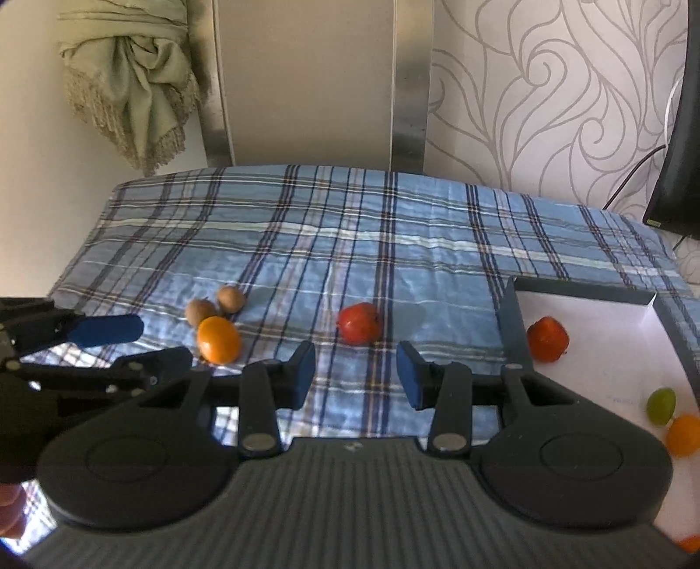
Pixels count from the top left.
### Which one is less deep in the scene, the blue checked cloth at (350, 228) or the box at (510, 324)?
The box is closer.

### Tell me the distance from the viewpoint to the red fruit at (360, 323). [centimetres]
22.5 cm from the camera.

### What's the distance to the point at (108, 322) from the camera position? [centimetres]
About 15.3 cm.

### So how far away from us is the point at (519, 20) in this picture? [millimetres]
350 mm.

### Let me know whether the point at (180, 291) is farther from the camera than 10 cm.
yes

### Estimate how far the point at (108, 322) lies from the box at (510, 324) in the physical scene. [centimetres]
Somewhere around 27.1 cm.

